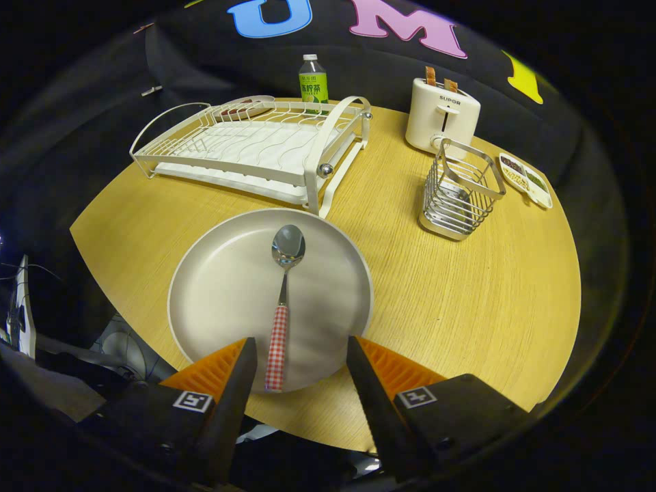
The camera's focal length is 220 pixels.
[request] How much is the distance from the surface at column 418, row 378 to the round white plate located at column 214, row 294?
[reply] Somewhere around 201 mm.
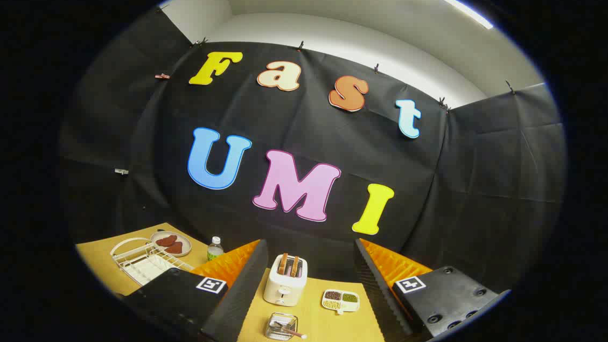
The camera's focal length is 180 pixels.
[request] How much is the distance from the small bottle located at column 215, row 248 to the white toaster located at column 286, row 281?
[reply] Somewhere around 266 mm.
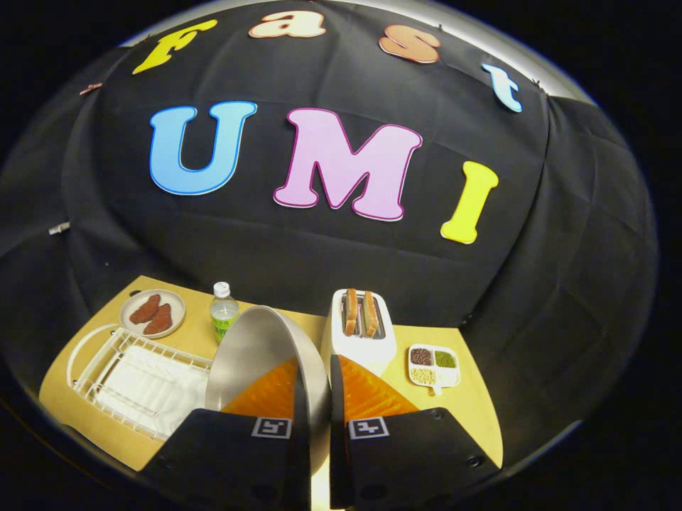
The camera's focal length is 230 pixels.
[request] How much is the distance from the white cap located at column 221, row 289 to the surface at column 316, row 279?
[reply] Somewhere around 345 mm.
